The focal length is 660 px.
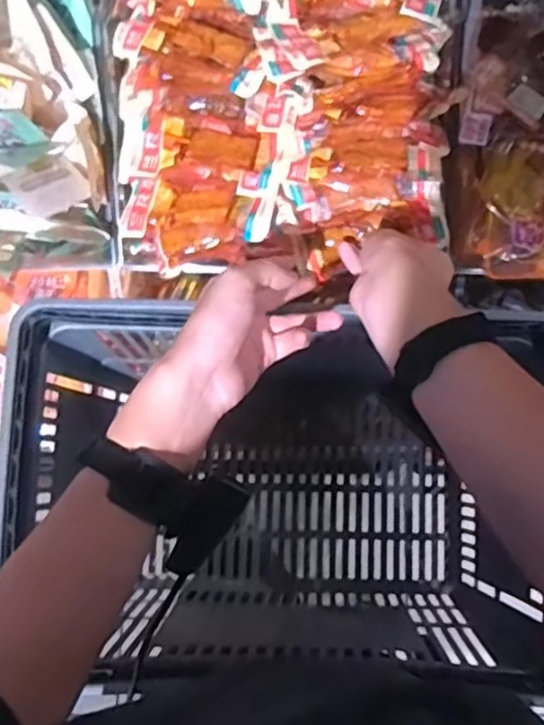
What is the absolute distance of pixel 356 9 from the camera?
0.559m

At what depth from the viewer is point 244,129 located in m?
0.577

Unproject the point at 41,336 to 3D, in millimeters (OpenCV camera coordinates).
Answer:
(-199, -21, 590)

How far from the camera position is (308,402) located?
0.809m

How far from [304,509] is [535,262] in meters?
0.394

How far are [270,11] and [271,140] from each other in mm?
100

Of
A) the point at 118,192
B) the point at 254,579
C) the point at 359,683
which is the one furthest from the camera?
the point at 254,579

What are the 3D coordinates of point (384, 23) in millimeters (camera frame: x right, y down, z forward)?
(94, -279, 548)

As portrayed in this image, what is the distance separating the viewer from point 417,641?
598 millimetres

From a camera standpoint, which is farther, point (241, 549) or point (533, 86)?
point (241, 549)

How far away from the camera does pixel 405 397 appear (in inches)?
16.74

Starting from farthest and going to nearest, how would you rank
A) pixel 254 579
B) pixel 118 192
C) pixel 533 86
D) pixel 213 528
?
pixel 254 579 → pixel 118 192 → pixel 533 86 → pixel 213 528

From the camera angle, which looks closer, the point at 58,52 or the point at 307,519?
the point at 58,52

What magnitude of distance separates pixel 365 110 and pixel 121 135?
8.53 inches

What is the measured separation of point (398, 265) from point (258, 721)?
295mm

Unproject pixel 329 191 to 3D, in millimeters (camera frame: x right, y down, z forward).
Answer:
(53, -151, 588)

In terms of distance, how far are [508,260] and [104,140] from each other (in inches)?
14.40

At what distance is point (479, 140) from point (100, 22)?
0.332m

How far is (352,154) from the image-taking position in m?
0.568

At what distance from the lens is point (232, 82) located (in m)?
0.551

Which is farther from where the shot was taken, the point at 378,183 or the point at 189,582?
the point at 189,582

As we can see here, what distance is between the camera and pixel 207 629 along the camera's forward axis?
2.065 ft

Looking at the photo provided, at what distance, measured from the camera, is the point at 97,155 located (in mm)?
575
